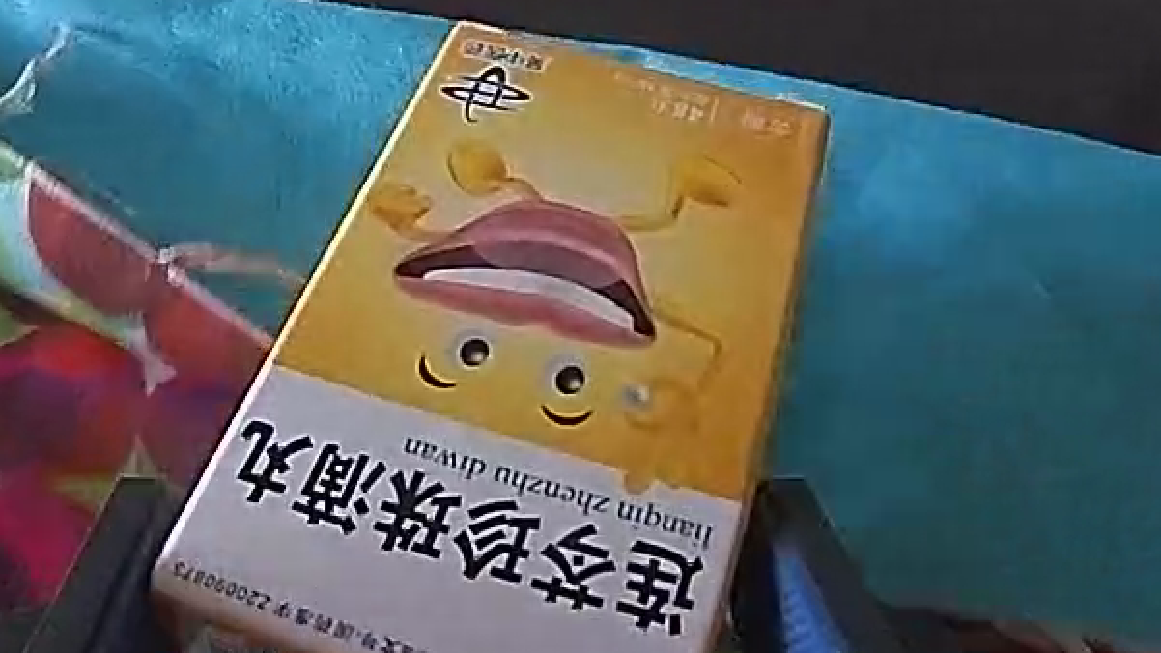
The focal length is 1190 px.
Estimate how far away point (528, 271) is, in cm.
12.6
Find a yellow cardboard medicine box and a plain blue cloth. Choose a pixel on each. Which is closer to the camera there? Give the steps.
Yellow cardboard medicine box: pixel (458, 532), depth ≈ 10.5 cm
Plain blue cloth: pixel (1102, 393), depth ≈ 15.7 cm
Comparison: 10.5 < 15.7
Closer to the camera: yellow cardboard medicine box
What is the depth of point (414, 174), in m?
0.136
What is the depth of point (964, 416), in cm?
15.7
